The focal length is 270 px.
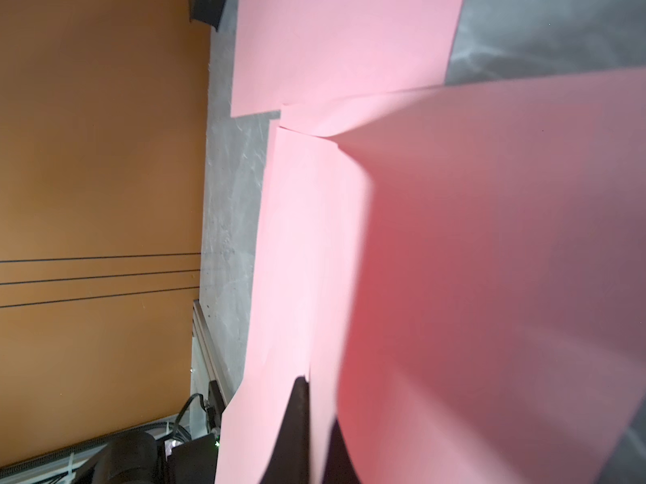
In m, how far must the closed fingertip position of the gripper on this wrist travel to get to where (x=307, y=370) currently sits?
0.09

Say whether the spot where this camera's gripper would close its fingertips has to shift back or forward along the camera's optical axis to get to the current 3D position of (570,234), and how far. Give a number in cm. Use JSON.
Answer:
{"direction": "back", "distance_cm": 2.1}

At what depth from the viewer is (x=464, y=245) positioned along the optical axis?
0.318 ft

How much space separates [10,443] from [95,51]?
2.188 ft

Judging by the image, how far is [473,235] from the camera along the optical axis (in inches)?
3.72

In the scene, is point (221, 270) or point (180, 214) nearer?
point (221, 270)

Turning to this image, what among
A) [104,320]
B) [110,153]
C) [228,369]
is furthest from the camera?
[104,320]

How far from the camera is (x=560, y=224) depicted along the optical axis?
0.08 m

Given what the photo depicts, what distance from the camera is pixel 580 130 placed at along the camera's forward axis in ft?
0.24

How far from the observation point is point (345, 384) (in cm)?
15.3

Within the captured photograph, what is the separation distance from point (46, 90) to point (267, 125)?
0.40 meters

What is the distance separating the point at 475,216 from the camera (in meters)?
0.09

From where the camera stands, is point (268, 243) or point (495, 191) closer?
point (495, 191)

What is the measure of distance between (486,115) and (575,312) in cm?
5.9

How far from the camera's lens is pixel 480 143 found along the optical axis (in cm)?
9.2

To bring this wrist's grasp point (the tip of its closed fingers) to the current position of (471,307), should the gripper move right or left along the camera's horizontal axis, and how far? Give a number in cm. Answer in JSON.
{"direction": "right", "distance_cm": 5.5}

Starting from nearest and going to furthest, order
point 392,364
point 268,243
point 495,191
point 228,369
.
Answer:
point 495,191 → point 392,364 → point 268,243 → point 228,369

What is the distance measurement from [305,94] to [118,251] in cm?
48.7

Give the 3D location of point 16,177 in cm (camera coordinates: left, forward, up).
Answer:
(46.2, 38.3, 9.1)

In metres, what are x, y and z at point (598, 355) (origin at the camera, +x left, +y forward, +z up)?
(-0.068, 0.071, -0.026)

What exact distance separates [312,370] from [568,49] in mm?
178

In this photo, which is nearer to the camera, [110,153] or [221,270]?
[221,270]

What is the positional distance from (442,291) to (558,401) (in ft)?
0.13

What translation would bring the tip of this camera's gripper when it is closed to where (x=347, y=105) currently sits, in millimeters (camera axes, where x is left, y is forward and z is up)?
(-17, 47, 116)

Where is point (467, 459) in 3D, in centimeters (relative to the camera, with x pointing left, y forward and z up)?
(-5.0, 9.8, -7.0)

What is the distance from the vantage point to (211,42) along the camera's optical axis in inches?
16.74

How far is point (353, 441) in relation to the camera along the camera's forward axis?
0.15 m
